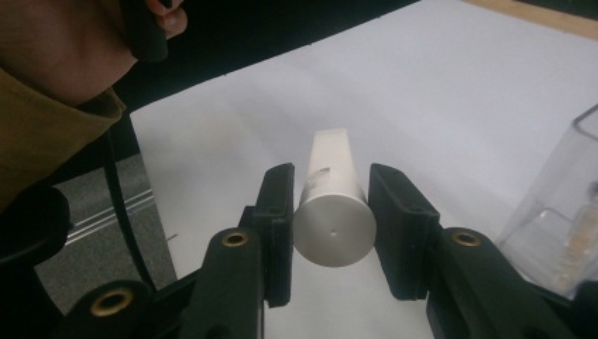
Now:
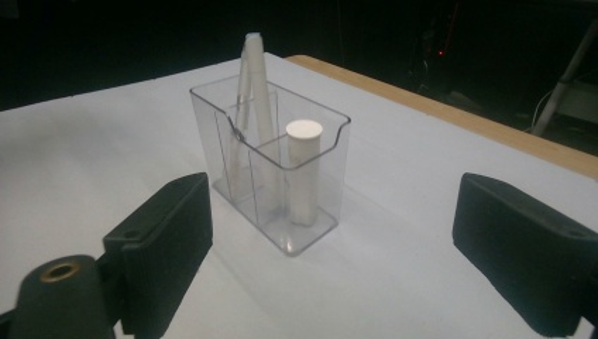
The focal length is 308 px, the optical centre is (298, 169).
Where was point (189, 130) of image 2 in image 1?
[401, 134]
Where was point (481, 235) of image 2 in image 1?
on the gripper
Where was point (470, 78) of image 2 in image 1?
out of view
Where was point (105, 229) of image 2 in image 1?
[367, 330]
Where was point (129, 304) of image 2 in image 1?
on the gripper
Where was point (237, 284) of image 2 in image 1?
out of view
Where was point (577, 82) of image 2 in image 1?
out of view
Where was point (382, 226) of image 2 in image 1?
out of view
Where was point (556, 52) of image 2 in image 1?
out of view
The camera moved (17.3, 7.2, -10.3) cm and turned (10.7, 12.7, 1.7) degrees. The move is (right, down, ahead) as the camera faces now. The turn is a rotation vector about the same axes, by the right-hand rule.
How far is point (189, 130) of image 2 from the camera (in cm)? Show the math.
Match in image 1: (401, 134)
Lens distortion: small
Corrected for the turn = (401, 134) rotated by (-10.7, -12.7, -1.7) degrees = (329, 190)
Disparity in x = 329 - 189 = 140 px
Pixels from centre = 329 - 298 = 31 px
Depth = (focal length × move right - pixels from centre × move ahead) / disparity = (308 × 17.3 - 31 × (-10.3)) / 140 = (5328.4 - (-319.3)) / 140 = 5647.7 / 140 = 40.3 cm
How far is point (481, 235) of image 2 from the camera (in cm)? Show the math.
Match in image 1: it moves with the camera, so can't triangulate
Depth ≈ 8.1 cm
